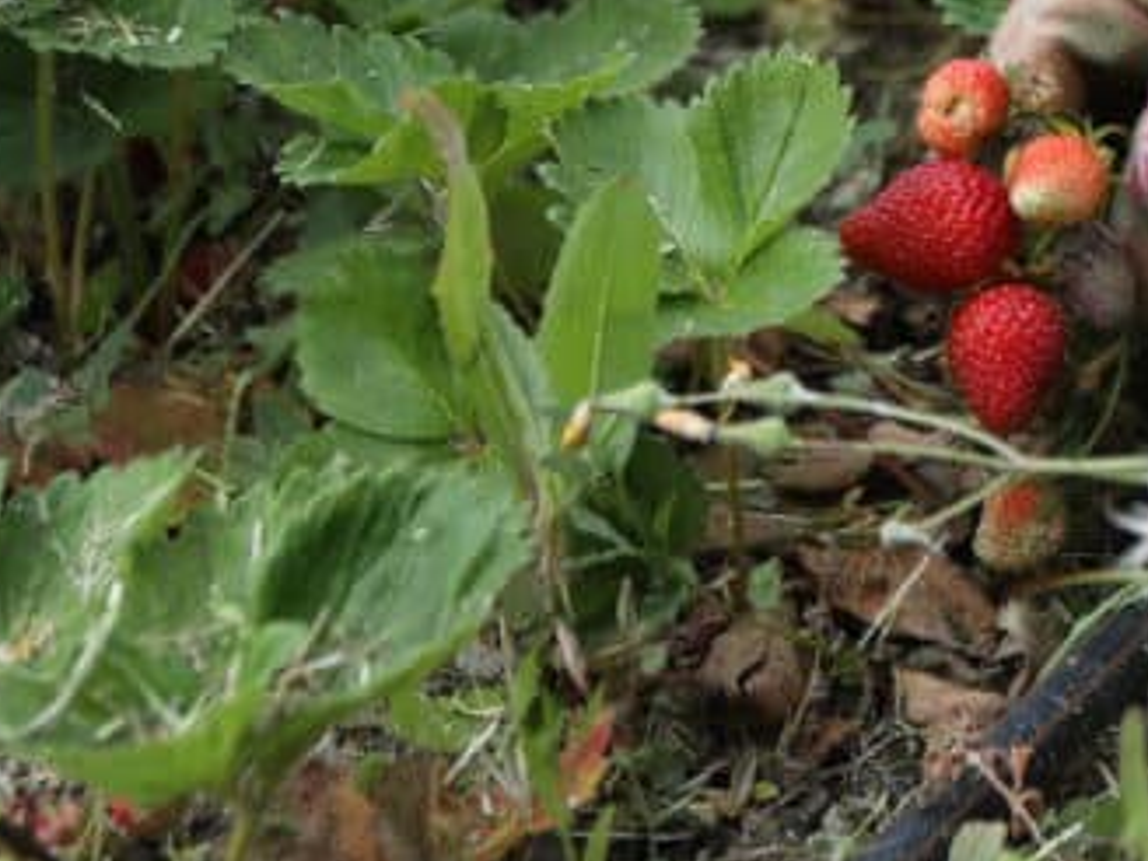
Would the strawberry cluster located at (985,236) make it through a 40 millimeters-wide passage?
no

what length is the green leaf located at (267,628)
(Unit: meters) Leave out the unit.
0.097

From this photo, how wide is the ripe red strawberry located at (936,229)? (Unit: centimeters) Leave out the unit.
2.7

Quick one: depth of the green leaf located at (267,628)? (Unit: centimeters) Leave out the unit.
76.5

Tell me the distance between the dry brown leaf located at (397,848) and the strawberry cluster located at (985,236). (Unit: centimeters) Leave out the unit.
17.6

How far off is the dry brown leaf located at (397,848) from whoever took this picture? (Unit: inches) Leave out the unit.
32.2

